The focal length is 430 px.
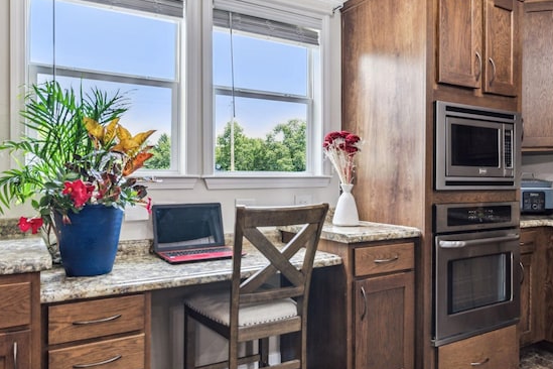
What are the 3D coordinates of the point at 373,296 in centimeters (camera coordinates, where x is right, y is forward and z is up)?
(49, 220, -58)

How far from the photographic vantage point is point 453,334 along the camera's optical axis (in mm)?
2384

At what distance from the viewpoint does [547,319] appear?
9.86 ft

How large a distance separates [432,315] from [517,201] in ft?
3.20

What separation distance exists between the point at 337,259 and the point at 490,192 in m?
1.11

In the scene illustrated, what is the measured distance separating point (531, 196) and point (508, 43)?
1.24 meters

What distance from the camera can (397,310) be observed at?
229cm

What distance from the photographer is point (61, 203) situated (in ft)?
5.22

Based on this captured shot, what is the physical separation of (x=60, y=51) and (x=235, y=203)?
120 centimetres

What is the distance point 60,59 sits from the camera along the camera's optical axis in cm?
214

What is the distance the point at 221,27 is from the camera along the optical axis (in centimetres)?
255

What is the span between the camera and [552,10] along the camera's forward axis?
10.5 ft

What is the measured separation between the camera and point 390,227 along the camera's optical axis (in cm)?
245

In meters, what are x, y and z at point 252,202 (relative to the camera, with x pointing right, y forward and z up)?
(-0.15, 2.56, -0.11)

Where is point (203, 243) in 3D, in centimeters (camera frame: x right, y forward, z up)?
(-39, 228, -32)

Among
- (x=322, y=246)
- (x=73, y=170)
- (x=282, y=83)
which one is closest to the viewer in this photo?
(x=73, y=170)

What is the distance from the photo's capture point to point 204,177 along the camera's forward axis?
2.40m

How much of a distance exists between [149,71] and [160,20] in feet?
0.96

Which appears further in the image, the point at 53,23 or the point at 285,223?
the point at 53,23

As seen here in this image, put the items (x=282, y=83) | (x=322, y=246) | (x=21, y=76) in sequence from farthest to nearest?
(x=282, y=83)
(x=322, y=246)
(x=21, y=76)

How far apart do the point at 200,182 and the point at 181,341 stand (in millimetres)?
879

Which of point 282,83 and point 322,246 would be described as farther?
point 282,83
